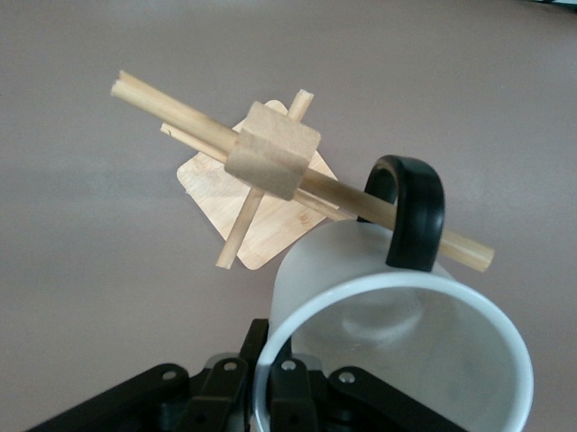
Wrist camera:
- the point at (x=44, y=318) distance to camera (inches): 17.3
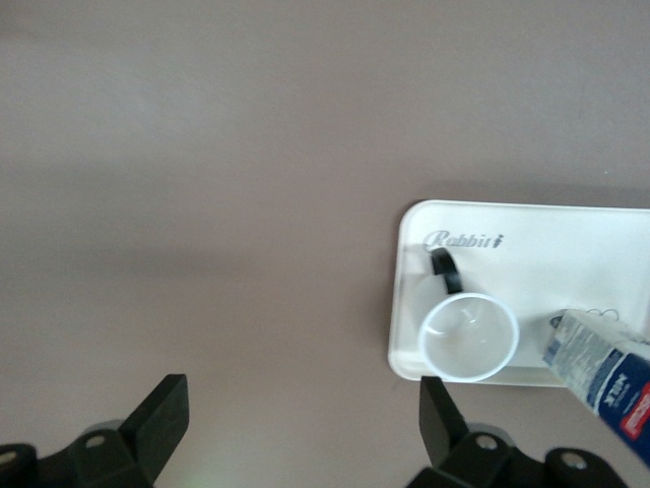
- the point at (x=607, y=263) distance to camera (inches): 17.3
